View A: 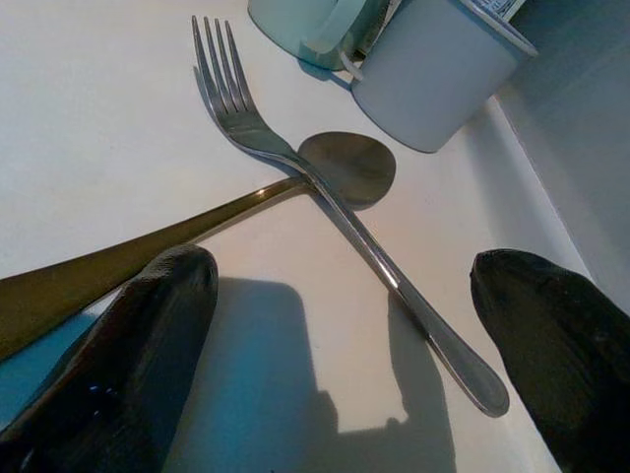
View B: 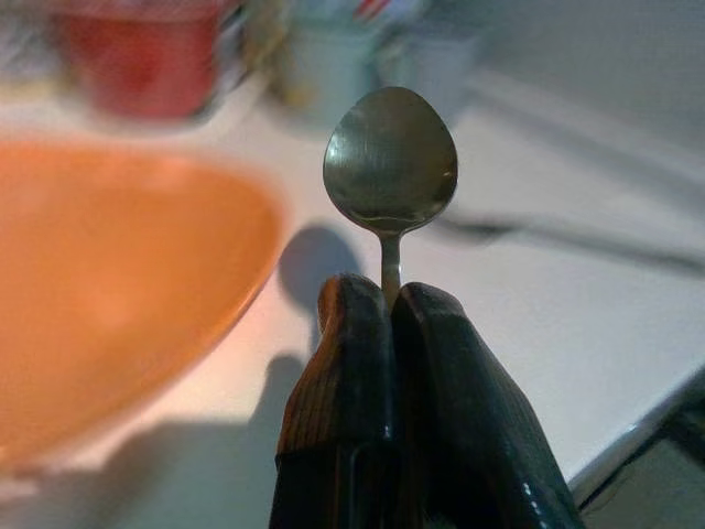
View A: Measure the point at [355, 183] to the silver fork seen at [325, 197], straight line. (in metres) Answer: 0.020
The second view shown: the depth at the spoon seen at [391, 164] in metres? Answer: 0.141
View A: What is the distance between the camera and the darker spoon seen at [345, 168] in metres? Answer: 0.166
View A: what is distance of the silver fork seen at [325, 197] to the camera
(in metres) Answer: 0.149
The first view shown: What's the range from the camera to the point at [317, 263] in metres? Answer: 0.131
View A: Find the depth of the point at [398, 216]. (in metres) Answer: 0.174
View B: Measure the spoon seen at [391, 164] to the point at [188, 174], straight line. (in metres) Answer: 0.159
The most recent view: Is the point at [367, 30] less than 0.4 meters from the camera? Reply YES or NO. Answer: YES
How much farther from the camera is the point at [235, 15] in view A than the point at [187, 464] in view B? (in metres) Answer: 0.082
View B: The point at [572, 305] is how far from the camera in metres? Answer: 0.228
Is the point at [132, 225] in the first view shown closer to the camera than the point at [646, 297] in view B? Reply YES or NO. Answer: YES
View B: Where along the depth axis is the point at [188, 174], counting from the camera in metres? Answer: 0.256
